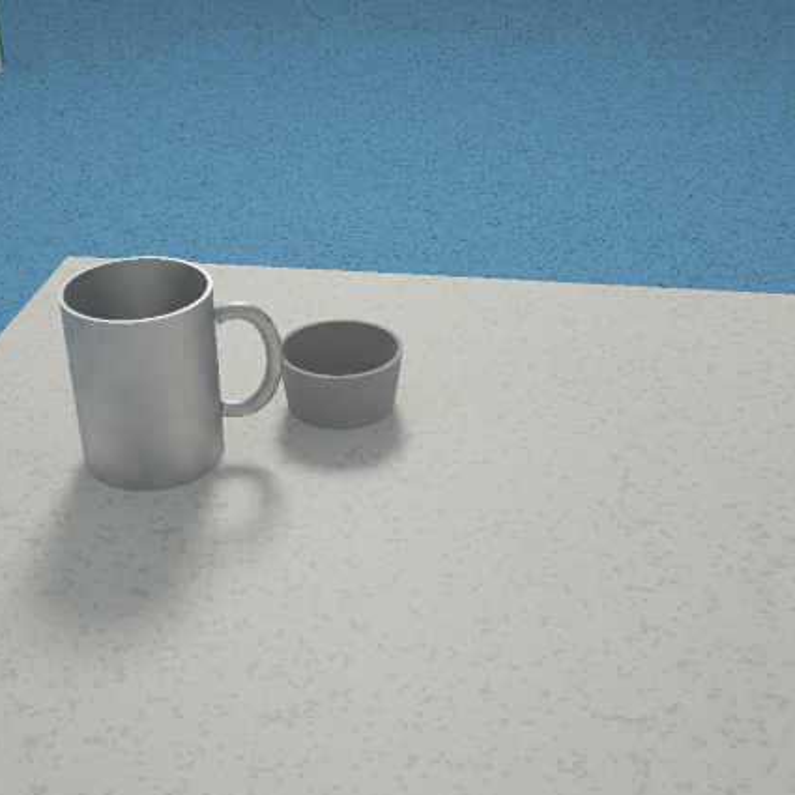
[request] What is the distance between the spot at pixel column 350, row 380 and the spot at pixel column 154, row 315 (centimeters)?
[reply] Approx. 12.3 centimetres.
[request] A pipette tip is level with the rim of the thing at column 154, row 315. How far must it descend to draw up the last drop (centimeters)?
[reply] Approx. 10.6 centimetres.
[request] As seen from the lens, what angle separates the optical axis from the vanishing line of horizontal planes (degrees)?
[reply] Approx. 30 degrees.
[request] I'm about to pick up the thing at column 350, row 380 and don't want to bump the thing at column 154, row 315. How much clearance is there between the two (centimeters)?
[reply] Approx. 1.7 centimetres.
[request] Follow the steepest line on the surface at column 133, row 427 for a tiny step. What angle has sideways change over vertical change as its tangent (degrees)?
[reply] Approx. 1 degree.
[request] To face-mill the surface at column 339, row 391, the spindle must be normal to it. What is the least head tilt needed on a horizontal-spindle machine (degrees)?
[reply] Approx. 7 degrees.
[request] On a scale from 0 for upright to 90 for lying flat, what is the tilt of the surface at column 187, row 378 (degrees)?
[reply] Approx. 0 degrees.
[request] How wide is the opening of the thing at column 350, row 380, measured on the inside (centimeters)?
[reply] Approx. 7.1 centimetres.
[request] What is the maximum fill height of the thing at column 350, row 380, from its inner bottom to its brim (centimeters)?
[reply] Approx. 3.3 centimetres.
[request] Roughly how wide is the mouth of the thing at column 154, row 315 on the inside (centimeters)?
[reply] Approx. 8.0 centimetres.
